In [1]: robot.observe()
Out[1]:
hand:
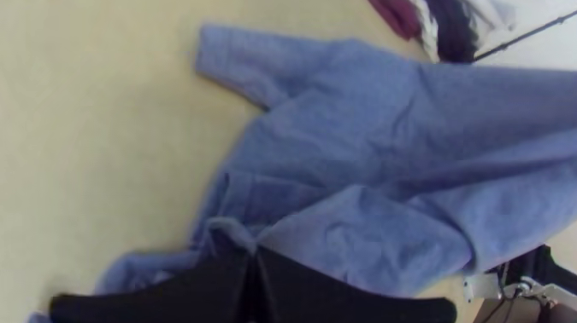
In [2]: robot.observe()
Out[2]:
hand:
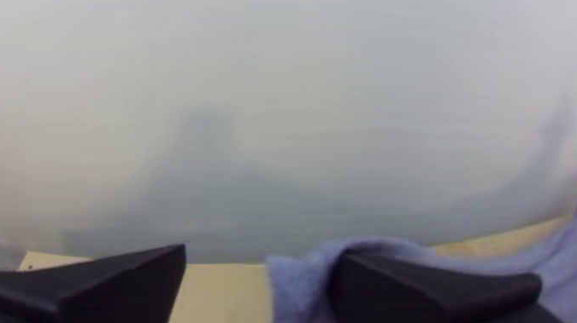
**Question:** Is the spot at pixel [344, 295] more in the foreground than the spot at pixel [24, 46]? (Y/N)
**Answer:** Y

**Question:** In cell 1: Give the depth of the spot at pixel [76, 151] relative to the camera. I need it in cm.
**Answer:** 17.9 cm from the camera.

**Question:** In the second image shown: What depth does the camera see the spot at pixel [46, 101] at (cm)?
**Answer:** It's 30.0 cm away.

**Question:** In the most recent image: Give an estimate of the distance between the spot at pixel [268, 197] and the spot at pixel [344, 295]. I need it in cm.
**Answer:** Looks like 33.8 cm.

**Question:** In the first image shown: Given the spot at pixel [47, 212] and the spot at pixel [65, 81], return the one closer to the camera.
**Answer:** That's the spot at pixel [47, 212].

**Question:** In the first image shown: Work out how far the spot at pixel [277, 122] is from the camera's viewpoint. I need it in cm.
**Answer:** It's roughly 24.6 cm from the lens.

